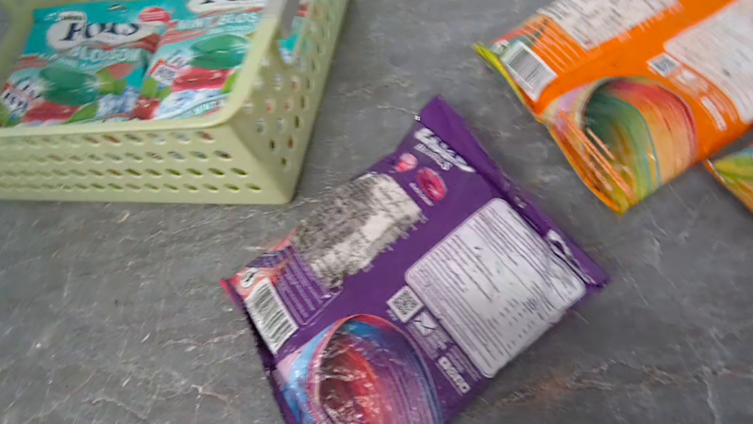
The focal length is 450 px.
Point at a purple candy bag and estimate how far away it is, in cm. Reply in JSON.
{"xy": [422, 276], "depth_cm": 21.6}
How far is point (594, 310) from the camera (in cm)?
21.7
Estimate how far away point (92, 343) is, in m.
0.28
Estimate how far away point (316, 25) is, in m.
0.30
